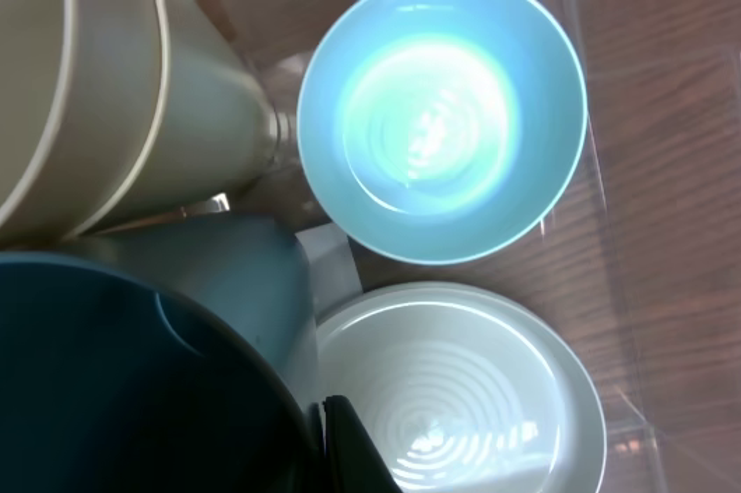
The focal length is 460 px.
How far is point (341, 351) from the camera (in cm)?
26.7
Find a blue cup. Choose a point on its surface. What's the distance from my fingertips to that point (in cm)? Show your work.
Where the fingertips would meet: pixel (315, 413), depth ≈ 9.5 cm
Blue cup: pixel (441, 113), depth ≈ 22.4 cm
Forward = object depth - fingertip depth = 22.4 - 9.5 = 12.9 cm
Right of the fingertips ≈ 6.0 cm
Down from the fingertips ≈ -10.3 cm
Distance = sqrt(forward^2 + right^2 + down^2) = sqrt(12.9^2 + 6.0^2 + (-10.3)^2) = 17.6 cm
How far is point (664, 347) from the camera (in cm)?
26.6
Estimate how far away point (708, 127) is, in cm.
24.3
